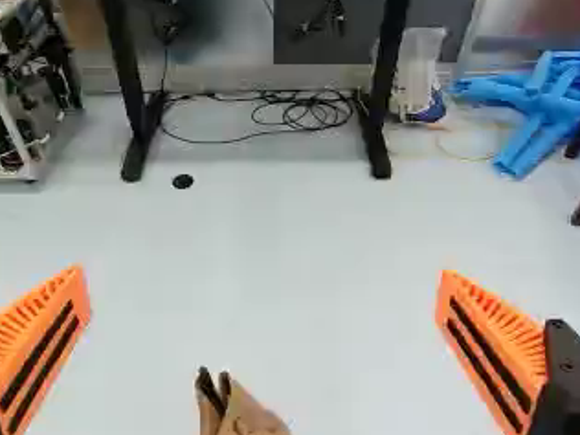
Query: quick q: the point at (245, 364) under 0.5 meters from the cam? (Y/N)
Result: N.
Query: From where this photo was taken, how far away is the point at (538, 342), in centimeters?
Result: 14.1
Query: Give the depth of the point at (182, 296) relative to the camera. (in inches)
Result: 47.7
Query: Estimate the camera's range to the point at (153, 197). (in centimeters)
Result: 147.4
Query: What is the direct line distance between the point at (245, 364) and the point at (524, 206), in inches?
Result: 42.0
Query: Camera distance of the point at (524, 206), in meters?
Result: 1.516
